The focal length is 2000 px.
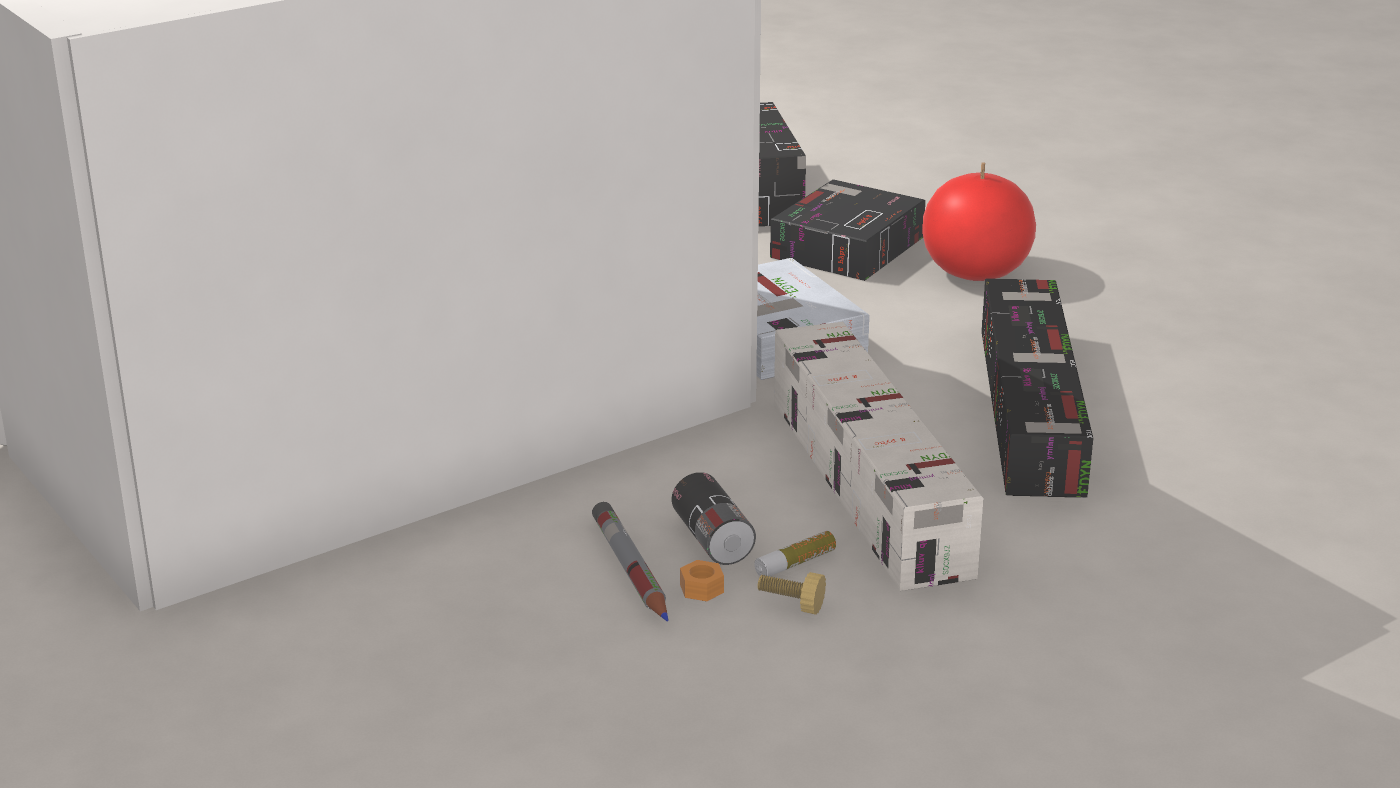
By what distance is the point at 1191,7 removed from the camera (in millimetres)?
1830

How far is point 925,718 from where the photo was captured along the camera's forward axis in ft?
2.88

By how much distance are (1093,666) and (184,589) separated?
430mm

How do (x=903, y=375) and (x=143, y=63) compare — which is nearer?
(x=143, y=63)

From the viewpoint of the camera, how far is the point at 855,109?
1.58 meters

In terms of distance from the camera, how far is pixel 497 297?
1.00 m

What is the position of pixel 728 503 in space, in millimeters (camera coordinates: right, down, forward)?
(14, 54, 992)

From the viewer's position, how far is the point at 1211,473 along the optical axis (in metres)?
1.07

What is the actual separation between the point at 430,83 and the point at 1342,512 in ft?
1.68

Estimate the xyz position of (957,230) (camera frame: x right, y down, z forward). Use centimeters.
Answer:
(16.1, -10.2, 125.4)

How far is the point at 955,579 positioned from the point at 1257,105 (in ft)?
2.52

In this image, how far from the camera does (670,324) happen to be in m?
1.08

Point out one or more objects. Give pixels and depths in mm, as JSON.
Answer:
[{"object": "bolt", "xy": [795, 589], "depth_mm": 948}]

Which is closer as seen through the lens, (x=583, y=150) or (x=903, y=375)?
(x=583, y=150)

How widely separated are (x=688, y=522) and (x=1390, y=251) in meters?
0.59

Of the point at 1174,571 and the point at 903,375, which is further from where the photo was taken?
the point at 903,375

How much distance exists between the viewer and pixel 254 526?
96.9 centimetres

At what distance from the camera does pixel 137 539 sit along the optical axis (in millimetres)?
937
